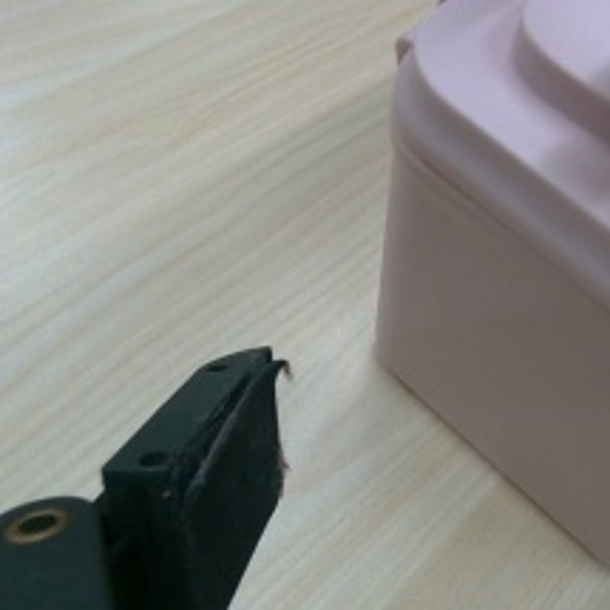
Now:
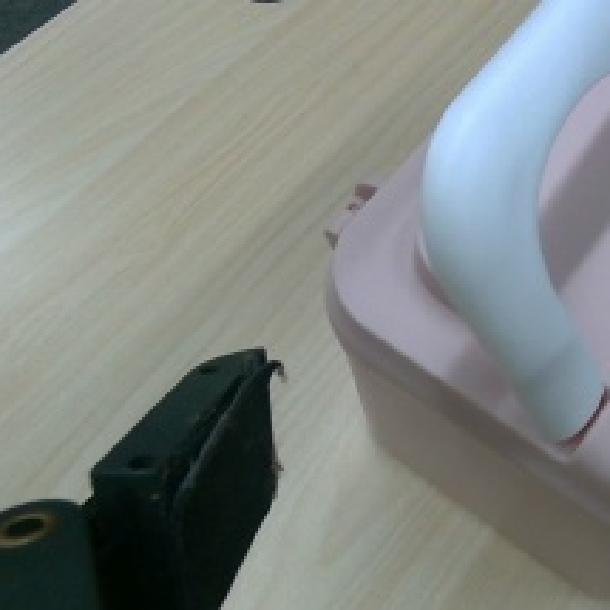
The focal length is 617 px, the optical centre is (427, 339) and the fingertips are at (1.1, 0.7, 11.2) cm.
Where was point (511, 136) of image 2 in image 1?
out of view
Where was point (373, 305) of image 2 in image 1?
[463, 84]
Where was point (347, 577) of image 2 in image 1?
[327, 507]
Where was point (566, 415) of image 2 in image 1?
out of view
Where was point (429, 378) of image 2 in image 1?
[520, 169]
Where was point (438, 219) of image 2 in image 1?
out of view
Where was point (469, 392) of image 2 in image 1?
[566, 189]
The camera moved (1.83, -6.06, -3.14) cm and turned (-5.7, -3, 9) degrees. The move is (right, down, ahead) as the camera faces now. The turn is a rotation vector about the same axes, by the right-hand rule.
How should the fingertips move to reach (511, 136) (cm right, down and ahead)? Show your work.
Match in image 1: out of view, so can't triangulate
Depth ~ 10.5 cm
Right of the camera = (x - centre x) * depth / focal length = (511 - 427) * 10.5 / 617 = 1.4 cm
Down from the camera = (y - centre y) * depth / focal length = (136 - 339) * 10.5 / 617 = -3.5 cm
Offset = (right, down, depth) - fingertips = (1.4, -3.5, 10.5) - (1.1, 0.7, 11.2) = (0.3, -4.2, -0.7) cm
Between the fingers? no
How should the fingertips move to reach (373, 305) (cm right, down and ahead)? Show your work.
Match in image 1: (463, 84)
Lens distortion: small
With the camera's turn undone = (463, 84) rotated by (5.7, 3, -9) degrees = (450, 3)
Disparity in y = 3 - 305 = -302 px
Pixels from centre = 3 - 339 = -336 px
Depth = (focal length * move down - pixels from centre * move ahead) / disparity = (617 * (-6.06) - (-336) * (-3.14)) / (-302) = (-3739.02 - 1055.04) / (-302) = -4794.06 / (-302) = 15.9 cm
Right of the camera = (x - centre x) * depth / focal length = (373 - 427) * 15.9 / 617 = -1.4 cm
Down from the camera = (y - centre y) * depth / focal length = (305 - 339) * 15.9 / 617 = -0.9 cm
Offset = (right, down, depth) - fingertips = (-1.4, -0.9, 15.9) - (1.1, 0.7, 11.2) = (-2.5, -1.6, 4.7) cm
Between the fingers? no
